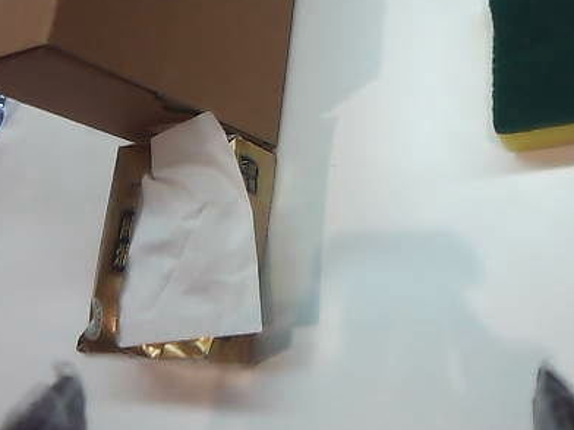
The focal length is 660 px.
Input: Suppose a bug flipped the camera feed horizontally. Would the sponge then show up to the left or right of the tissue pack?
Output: left
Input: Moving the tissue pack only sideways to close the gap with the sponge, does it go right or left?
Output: right
